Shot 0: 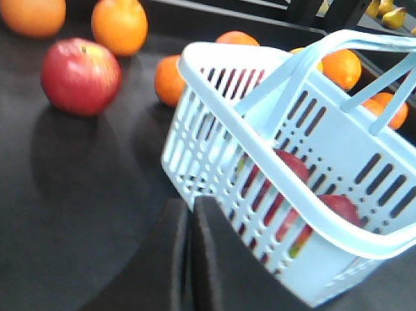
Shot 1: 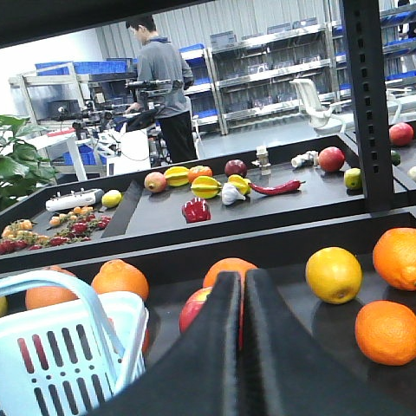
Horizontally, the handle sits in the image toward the left.
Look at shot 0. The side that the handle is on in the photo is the right.
